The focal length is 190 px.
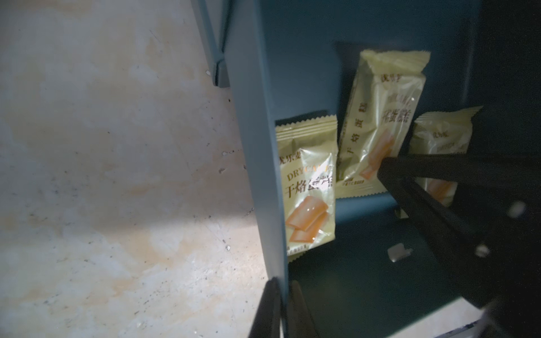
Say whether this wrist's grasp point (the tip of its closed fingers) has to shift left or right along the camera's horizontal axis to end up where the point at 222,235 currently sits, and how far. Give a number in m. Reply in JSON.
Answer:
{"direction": "left", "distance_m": 0.046}

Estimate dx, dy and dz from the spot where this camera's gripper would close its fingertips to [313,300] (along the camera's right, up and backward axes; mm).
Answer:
(24, -22, -21)

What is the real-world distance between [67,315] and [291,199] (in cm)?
19.0

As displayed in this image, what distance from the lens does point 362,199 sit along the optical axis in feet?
0.478

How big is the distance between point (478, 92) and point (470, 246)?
120mm

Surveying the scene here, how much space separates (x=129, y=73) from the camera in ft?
0.477

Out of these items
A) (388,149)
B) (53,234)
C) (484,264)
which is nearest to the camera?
(484,264)

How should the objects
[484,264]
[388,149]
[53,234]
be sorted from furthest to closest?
[53,234]
[388,149]
[484,264]

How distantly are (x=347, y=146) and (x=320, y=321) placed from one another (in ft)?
0.316

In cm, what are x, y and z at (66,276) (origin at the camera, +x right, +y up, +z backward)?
(-15.5, -7.1, -14.0)

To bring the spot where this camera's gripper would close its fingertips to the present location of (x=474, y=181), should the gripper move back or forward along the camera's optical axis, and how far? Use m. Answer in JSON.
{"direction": "back", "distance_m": 0.022}

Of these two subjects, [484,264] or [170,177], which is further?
[170,177]

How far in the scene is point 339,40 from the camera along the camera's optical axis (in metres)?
0.117

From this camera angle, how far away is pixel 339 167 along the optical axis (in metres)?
0.118

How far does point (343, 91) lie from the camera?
4.84 inches

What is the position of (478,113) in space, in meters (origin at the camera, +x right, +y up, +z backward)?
(0.154, 0.044, -0.142)

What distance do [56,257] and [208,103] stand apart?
0.156 meters

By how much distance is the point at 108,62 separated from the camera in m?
0.141

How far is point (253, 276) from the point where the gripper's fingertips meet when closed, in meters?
0.096

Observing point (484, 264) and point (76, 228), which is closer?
point (484, 264)

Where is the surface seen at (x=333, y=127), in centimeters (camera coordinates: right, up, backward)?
(3.3, 2.5, -10.4)

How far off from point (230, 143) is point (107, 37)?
0.372ft

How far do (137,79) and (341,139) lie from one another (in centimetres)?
15.9

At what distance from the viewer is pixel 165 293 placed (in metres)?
0.159

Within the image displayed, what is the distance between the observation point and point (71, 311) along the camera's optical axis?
0.466ft

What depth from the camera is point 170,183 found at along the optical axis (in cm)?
15.7

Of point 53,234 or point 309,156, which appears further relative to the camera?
point 53,234
